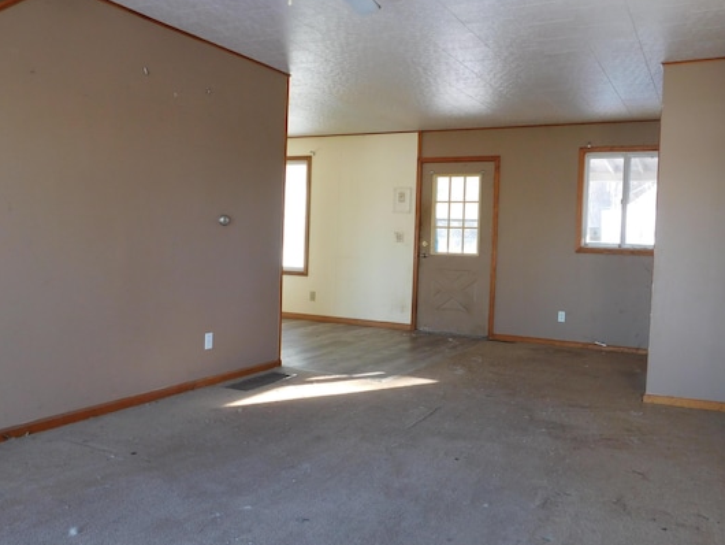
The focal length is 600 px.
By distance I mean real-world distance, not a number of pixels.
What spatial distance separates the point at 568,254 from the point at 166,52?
4467 mm

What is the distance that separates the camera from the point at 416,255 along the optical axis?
7.28 m

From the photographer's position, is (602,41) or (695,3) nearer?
(695,3)

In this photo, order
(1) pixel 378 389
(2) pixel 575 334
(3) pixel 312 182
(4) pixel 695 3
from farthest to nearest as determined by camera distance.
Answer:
(3) pixel 312 182
(2) pixel 575 334
(1) pixel 378 389
(4) pixel 695 3

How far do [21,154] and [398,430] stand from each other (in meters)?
2.54

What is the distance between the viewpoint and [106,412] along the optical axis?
370 cm

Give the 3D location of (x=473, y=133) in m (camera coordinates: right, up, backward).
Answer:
(1.31, 1.62, -6.89)

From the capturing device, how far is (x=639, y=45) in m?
3.79

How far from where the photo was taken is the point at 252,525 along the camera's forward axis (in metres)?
2.35

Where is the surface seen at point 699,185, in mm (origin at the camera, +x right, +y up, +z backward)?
(2331, 600, -4011)

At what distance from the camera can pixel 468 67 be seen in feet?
14.6

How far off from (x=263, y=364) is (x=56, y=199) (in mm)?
2171

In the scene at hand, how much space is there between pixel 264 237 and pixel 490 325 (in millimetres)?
3128

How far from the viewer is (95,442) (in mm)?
3226

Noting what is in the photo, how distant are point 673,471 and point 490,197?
430 centimetres

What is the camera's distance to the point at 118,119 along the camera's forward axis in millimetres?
3675

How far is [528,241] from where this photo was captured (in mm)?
6618

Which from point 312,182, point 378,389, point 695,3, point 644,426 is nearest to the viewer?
point 695,3

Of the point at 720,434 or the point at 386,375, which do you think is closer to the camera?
the point at 720,434

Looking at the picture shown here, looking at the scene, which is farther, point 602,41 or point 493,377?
point 493,377

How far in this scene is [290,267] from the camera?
8088 millimetres

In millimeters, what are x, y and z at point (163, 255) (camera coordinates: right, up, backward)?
(-1320, 115, -4046)

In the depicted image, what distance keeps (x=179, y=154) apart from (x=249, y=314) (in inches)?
55.0
